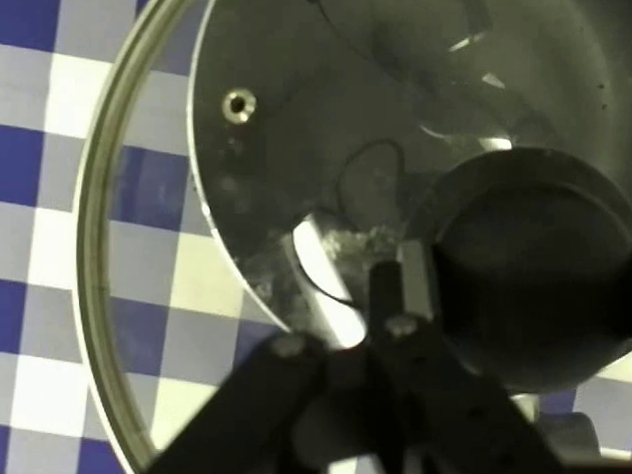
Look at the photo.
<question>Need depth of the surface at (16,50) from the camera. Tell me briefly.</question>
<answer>It's 414mm away.</answer>
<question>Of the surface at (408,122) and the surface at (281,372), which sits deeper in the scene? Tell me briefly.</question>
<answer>I'd go with the surface at (408,122).</answer>
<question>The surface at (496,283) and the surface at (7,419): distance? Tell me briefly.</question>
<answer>Somewhere around 385mm.</answer>
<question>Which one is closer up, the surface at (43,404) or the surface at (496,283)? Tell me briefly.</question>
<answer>The surface at (496,283) sits closer.</answer>
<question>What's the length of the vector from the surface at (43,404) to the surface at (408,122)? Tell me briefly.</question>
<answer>331mm</answer>
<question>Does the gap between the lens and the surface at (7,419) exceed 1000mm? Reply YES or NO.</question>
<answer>NO</answer>
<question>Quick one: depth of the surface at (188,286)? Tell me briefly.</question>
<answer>It's roughly 430mm from the lens.</answer>
